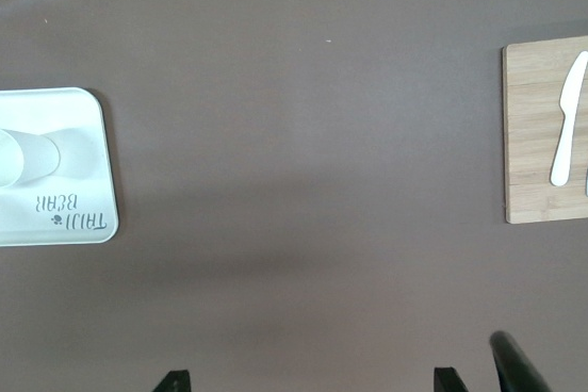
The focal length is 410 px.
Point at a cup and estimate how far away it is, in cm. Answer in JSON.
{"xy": [28, 158], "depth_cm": 52.0}
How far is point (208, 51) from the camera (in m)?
0.56
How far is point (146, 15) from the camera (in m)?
0.55
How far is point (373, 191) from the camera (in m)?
0.59
